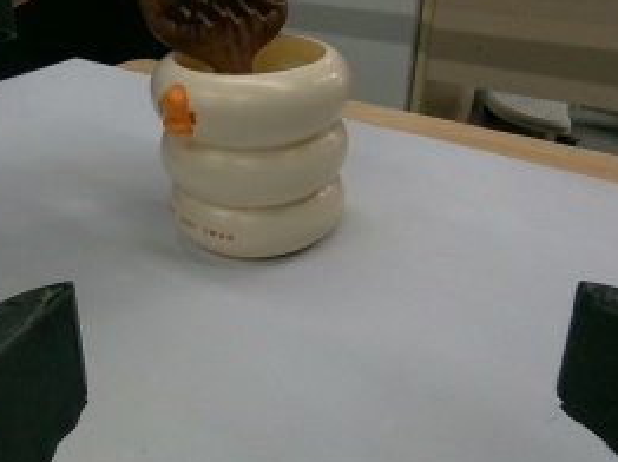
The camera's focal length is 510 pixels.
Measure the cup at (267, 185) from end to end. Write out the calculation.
Real size ≈ 10.6 cm
Edge pixels: (246, 58), (279, 256)
Size in the image = √((279 - 246)² + (256 - 58)²) = 201 px
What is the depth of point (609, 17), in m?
1.124
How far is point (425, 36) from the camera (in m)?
1.378
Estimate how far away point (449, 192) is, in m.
0.340
